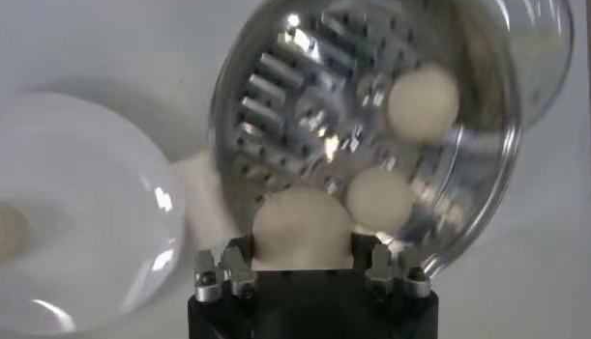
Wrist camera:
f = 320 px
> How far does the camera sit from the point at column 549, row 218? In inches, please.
26.0 in.
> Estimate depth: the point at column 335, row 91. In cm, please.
33.8 cm.
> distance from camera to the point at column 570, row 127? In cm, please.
63.1 cm.
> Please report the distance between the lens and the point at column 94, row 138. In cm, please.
41.0 cm.
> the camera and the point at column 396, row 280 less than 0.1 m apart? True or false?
False.
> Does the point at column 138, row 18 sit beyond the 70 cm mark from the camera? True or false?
False.
